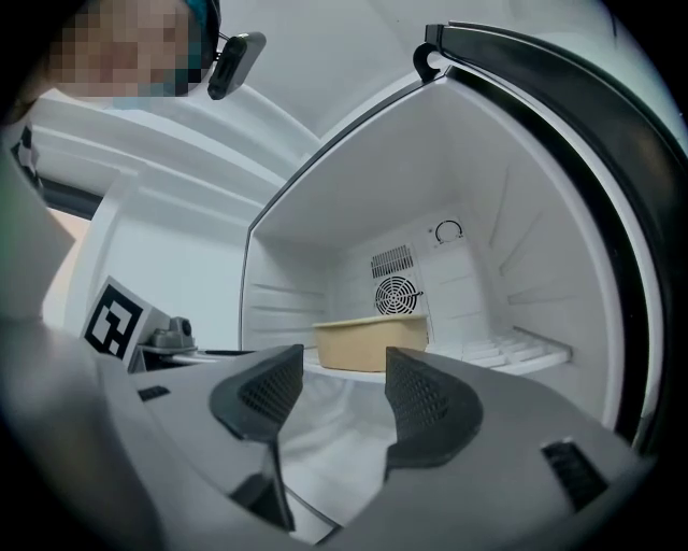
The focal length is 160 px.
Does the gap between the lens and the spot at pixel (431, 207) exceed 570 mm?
no
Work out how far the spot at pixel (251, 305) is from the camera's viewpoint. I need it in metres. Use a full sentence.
The spot at pixel (251, 305) appears at a camera distance of 0.259 m.
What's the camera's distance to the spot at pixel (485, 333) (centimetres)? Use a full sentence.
The spot at pixel (485, 333) lies at roughly 19.1 cm from the camera.
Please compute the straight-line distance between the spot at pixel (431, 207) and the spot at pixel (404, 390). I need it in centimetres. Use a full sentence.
The real-world distance between the spot at pixel (431, 207) and the spot at pixel (404, 390) is approximately 28.7 cm.
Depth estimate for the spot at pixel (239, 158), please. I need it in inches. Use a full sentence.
The distance between the lens and the spot at pixel (239, 158) is 28.1 in.
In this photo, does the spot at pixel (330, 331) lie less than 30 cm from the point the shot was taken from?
yes
